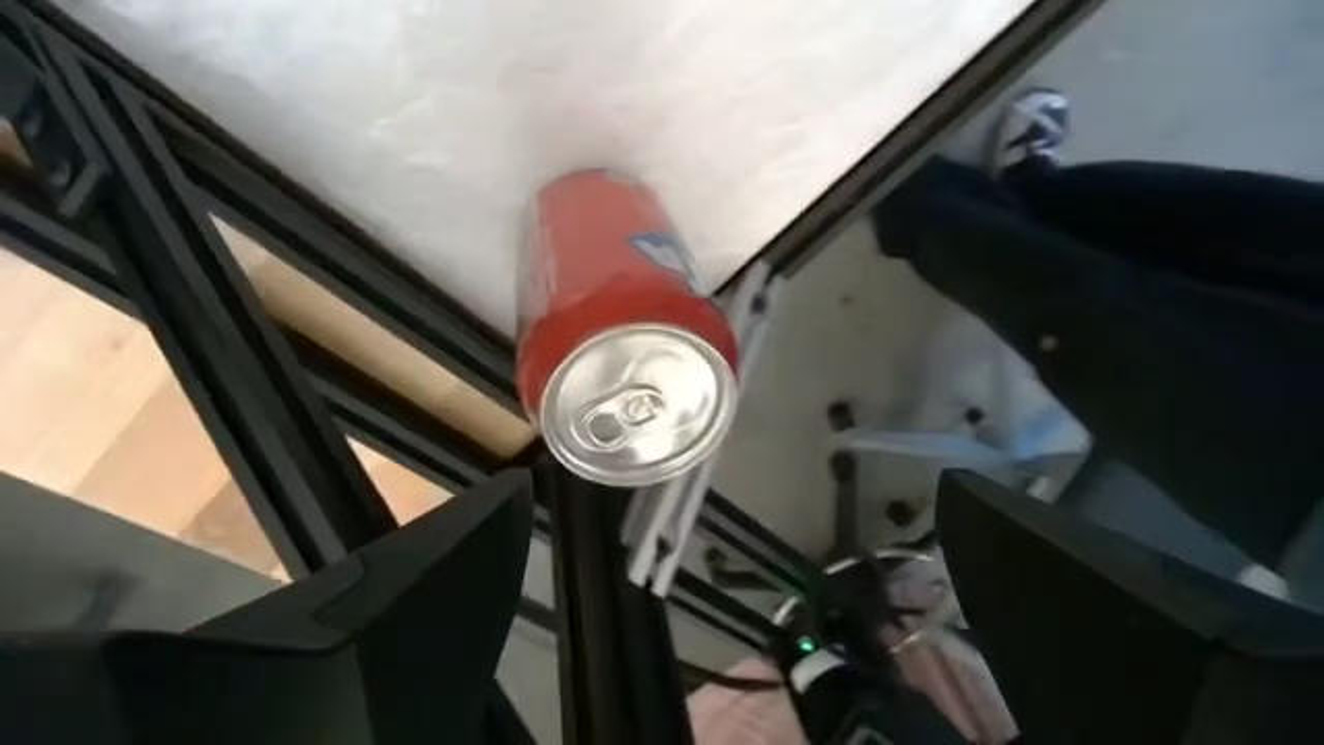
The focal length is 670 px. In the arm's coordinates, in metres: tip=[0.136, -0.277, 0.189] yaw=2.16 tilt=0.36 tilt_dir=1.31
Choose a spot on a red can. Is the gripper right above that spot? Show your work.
Red can: pixel (615, 332)
Going straight down, the gripper lands at: (574, 147)
Gap right in the image ≈ -0.006 m (measured parallel to the ground, though from here the point appears right of the landing spot)
Gap up in the image ≈ -0.016 m
Image right, in the arm's axes = (cos(yaw), sin(yaw)) = (cos(2.16), sin(2.16)) = (-0.556, 0.831)
Image up, in the arm's axes = (-sin(yaw), cos(yaw)) = (-0.831, -0.556)
Move = gap right · image right + gap up · image up = -0.006 · (-0.556, 0.831) + (-0.016) · (-0.831, -0.556) = (0.017, 0.004) m
Target = tip + move = (0.136, -0.277) + (0.017, 0.004) = (0.153, -0.273) m
Distance to move = √(0.017² + 0.004²) = 0.017 m
Lined up (within 0.02 m)? 0.017 < 0.02, so yes
